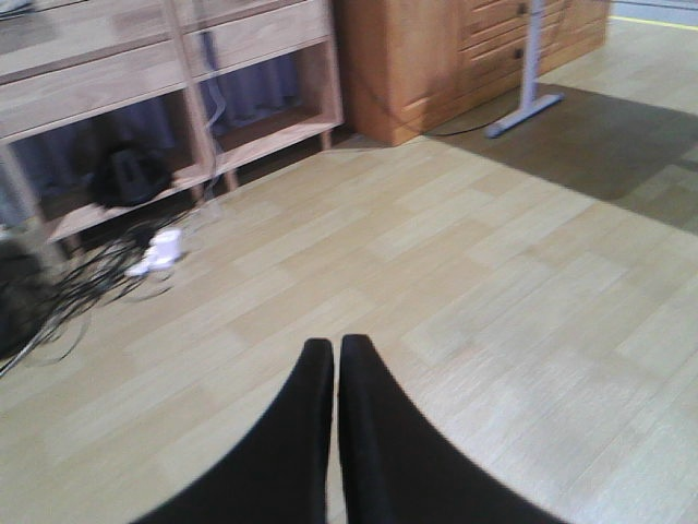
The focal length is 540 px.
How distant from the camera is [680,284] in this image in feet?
4.356

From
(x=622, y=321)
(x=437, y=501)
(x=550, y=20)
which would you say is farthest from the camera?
(x=550, y=20)

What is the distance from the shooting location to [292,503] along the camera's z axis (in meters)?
0.058

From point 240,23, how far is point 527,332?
1.307m

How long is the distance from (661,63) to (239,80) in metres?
1.928

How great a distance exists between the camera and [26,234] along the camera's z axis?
181.7 cm

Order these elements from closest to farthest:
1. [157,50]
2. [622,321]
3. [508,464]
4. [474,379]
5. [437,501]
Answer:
[437,501] < [508,464] < [474,379] < [622,321] < [157,50]

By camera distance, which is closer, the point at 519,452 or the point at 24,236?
the point at 519,452

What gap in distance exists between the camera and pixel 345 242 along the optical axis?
165.1 centimetres

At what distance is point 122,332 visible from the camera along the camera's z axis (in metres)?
1.483

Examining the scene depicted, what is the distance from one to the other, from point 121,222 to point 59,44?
61.5 cm

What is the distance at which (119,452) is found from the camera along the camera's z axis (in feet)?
3.846

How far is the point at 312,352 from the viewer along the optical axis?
0.130 meters

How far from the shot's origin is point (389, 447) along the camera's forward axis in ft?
0.219

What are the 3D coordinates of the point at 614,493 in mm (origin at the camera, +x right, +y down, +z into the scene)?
(496, 452, 969)

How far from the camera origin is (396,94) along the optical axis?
6.619 feet

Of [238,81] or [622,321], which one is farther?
[238,81]

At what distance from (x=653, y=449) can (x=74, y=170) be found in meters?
1.962

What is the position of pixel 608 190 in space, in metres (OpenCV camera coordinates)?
(0.852, -0.157, 1.703)

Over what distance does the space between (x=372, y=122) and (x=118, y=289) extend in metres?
1.150

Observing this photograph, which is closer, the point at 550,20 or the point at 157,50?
the point at 157,50

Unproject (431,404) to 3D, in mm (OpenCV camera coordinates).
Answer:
(197, 341, 1126)

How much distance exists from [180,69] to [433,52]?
933mm
